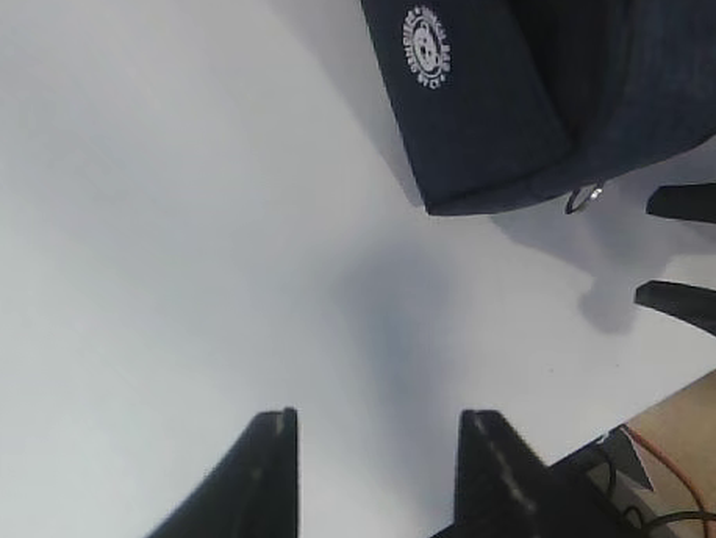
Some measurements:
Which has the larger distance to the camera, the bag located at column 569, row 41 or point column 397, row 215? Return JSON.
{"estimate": "point column 397, row 215"}

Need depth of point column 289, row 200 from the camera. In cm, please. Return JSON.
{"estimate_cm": 36.2}

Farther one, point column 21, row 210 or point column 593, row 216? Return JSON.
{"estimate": "point column 593, row 216"}

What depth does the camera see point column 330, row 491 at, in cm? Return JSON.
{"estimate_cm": 36.6}

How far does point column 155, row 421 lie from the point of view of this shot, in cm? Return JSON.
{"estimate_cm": 34.8}

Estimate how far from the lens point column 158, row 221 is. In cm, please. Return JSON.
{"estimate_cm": 34.9}

